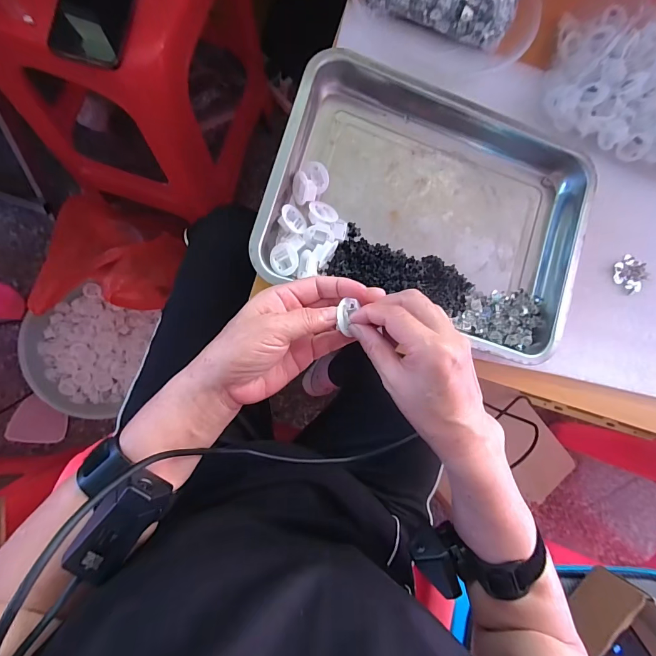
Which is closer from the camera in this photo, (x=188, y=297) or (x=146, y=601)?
(x=146, y=601)

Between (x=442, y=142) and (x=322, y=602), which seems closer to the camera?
(x=322, y=602)

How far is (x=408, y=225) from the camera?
0.430 meters

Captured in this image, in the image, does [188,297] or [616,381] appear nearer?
[188,297]

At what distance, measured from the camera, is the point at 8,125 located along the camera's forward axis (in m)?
0.723

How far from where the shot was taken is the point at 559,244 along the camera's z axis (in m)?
0.444

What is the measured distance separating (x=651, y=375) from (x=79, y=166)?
109.4cm

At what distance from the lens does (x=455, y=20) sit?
1.401 feet

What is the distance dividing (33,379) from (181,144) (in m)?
0.655

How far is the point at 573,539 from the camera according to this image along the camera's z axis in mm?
995

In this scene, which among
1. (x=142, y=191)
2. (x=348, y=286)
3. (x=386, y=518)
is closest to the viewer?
(x=348, y=286)

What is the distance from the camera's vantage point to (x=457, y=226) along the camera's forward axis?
0.445 m

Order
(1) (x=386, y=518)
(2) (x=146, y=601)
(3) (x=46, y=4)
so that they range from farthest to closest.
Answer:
(3) (x=46, y=4), (1) (x=386, y=518), (2) (x=146, y=601)

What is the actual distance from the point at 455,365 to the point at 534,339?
0.244 meters

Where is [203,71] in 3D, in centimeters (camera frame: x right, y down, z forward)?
(-33.4, -68.9, 94.6)

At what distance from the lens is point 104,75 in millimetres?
463

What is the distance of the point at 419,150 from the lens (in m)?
0.438

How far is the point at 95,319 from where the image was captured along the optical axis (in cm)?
85.8

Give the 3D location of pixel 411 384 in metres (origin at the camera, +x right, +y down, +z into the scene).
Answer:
(0.063, 0.042, 0.264)

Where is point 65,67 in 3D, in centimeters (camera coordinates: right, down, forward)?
(-34.0, -33.7, 45.6)

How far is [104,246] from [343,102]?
0.662 metres

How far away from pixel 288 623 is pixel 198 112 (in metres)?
1.145

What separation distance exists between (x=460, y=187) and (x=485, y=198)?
36 mm
